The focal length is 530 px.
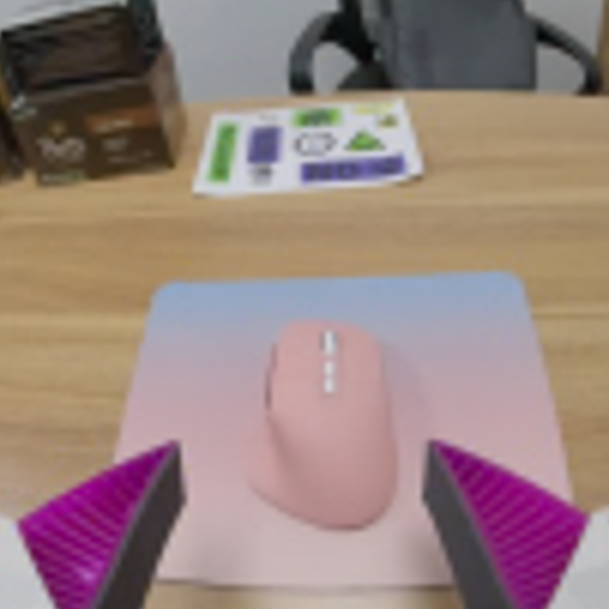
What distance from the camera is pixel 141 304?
37.5 centimetres

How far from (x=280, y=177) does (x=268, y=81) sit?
4.420ft

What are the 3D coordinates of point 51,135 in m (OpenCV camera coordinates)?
(-0.240, -0.155, 0.440)

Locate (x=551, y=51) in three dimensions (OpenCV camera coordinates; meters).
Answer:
(0.833, -0.815, 1.464)

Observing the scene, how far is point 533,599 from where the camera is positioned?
0.259 feet

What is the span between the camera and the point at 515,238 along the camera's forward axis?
38.3 centimetres

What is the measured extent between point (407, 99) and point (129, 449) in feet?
1.435

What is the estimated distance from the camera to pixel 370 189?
43.4cm

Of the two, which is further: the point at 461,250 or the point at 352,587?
the point at 461,250

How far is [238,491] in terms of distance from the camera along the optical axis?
27.7 centimetres

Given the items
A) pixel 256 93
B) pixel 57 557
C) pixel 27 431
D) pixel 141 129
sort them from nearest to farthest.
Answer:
1. pixel 57 557
2. pixel 27 431
3. pixel 141 129
4. pixel 256 93

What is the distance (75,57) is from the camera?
0.392 metres

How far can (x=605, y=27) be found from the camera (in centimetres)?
106.7

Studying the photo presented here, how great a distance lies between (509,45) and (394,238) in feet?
2.619

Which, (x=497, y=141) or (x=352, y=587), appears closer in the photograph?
(x=352, y=587)

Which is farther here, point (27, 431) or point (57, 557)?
point (27, 431)

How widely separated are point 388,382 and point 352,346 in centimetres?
3.8

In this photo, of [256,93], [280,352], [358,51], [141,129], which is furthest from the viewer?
[256,93]

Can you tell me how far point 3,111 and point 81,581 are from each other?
0.520m

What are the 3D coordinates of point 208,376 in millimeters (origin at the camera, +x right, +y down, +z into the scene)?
(-60, 46, 328)

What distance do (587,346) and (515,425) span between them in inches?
3.23

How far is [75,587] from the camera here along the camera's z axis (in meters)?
0.085

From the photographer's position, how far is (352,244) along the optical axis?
0.395m
